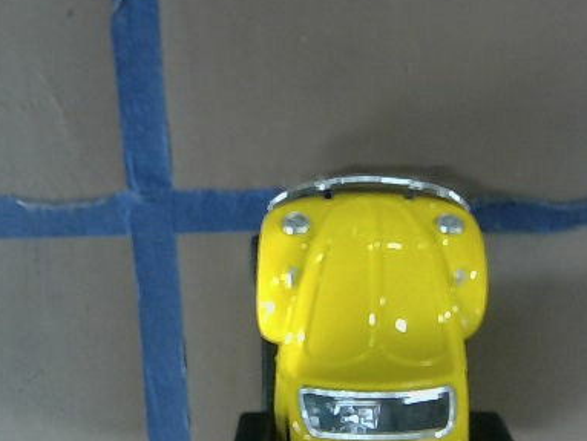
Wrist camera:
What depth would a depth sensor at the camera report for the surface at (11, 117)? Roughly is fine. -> Depth: 0.16 metres.
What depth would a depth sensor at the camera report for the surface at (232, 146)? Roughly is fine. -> Depth: 0.16 metres.
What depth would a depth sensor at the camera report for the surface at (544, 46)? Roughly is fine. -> Depth: 0.15 metres.
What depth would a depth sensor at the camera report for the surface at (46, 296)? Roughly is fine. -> Depth: 0.17 metres.
